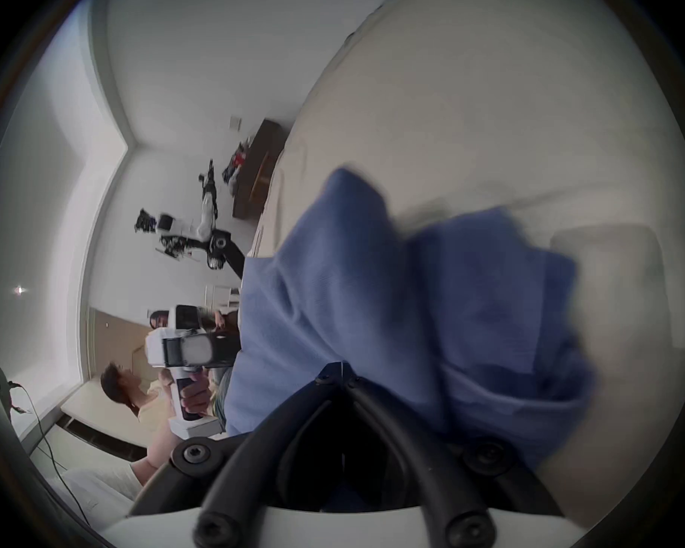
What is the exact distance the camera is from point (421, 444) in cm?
4.6

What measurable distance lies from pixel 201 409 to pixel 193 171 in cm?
258.2

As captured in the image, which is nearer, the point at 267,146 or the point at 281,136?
the point at 267,146

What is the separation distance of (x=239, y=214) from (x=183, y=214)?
26.38 inches

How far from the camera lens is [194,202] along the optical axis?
6.174 ft

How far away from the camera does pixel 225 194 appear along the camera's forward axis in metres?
2.012

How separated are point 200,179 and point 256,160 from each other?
46.6 centimetres

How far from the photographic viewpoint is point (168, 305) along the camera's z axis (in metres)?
1.735

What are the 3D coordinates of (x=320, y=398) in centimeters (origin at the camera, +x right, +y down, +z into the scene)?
(-0.9, 4.9, 7.5)

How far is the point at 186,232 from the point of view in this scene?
1.205 m

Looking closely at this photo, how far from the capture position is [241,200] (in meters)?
1.658

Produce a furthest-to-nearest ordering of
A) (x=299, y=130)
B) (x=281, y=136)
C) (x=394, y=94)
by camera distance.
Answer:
(x=281, y=136)
(x=299, y=130)
(x=394, y=94)

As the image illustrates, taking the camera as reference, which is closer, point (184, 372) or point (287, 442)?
point (287, 442)

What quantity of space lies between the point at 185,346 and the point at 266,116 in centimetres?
180.4

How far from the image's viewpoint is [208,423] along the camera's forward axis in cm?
23.0

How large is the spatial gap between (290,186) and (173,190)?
2.303 meters

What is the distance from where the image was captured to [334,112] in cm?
27.8

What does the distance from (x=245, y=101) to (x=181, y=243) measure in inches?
46.39

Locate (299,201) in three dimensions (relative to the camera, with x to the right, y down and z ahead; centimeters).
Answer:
(-6.7, -11.3, 31.6)

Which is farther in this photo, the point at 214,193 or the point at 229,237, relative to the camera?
the point at 229,237

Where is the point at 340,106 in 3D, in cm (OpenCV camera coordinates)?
(-0.3, -25.6, 26.0)

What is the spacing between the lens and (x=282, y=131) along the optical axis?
1507 mm

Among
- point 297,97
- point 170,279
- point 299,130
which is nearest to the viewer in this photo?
point 299,130
